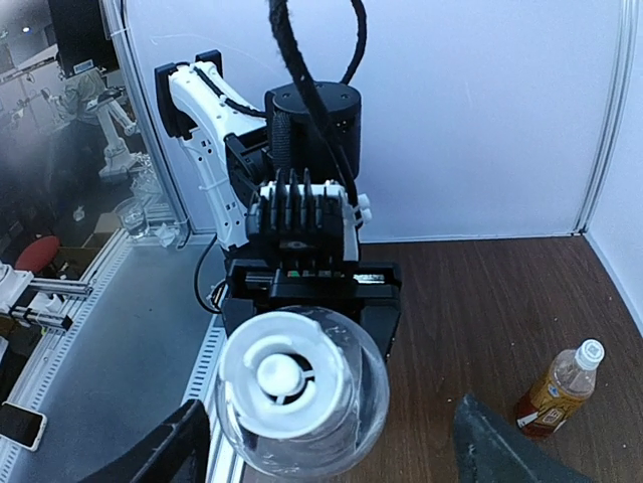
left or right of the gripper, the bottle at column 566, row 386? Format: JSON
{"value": "right"}
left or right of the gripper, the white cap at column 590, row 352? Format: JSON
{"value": "right"}
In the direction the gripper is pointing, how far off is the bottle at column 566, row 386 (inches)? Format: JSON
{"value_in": 5.5}
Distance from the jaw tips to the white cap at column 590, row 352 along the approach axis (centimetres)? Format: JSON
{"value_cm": 14.1}
